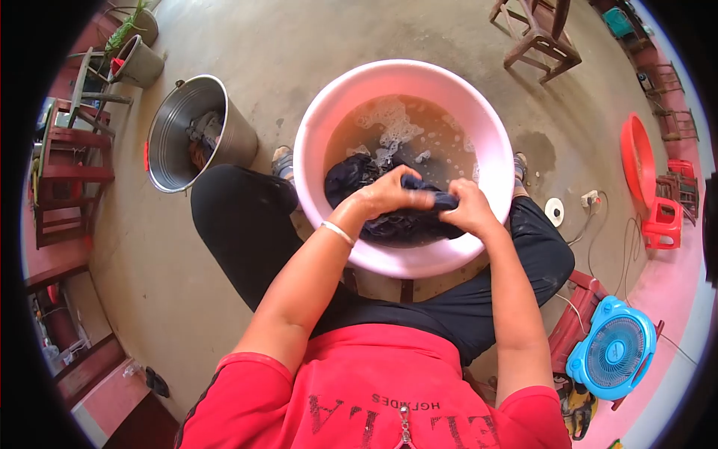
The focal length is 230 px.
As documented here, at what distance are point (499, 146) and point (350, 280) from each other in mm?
596

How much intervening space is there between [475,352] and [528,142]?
826mm

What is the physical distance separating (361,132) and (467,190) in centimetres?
39.1

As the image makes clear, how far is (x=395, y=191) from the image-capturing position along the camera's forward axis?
0.362 m

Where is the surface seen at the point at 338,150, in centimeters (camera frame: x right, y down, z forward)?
(-9.6, -23.1, 63.4)

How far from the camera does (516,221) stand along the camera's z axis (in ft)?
1.779

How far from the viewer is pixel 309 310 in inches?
11.74

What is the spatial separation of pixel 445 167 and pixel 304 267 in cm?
53.3

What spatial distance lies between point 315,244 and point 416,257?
34.7 cm

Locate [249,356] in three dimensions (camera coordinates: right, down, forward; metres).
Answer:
(-0.126, 0.129, 0.185)

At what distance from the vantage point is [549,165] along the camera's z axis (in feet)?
2.479

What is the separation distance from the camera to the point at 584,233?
2.622 feet

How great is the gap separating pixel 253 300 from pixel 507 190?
65.1 cm

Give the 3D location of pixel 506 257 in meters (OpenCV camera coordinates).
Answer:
(0.220, 0.044, 0.328)

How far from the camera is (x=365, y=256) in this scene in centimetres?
57.0

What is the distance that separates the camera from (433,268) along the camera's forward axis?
56.4 centimetres

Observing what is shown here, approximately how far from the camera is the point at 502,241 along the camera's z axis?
0.338 metres

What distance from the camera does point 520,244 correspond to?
17.26 inches
